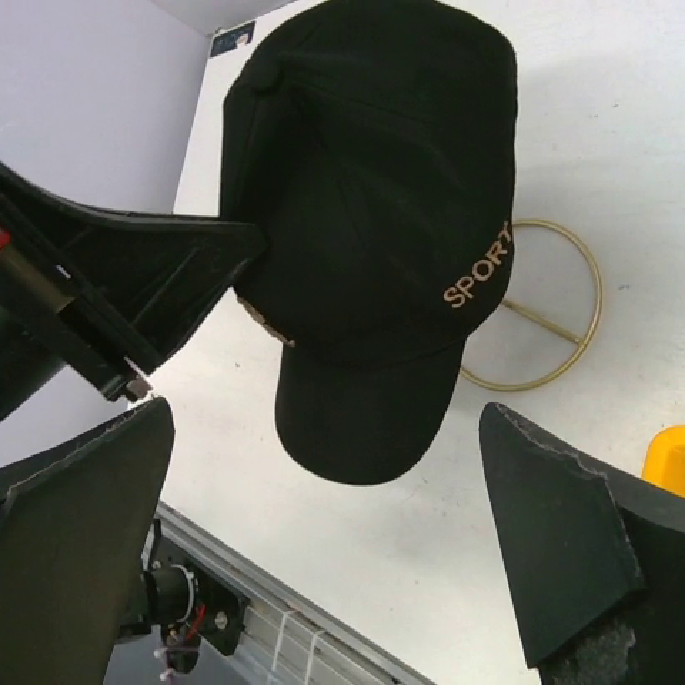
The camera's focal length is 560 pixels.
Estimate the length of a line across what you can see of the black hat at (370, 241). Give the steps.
True span ≈ 11.6 cm
Edge pixels: (269, 239), (511, 244)
Span in pixels = sqrt((511 - 269)^2 + (244 - 239)^2) = 242 px
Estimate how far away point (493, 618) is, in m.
0.435
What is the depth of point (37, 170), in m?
0.774
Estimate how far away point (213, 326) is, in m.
0.753
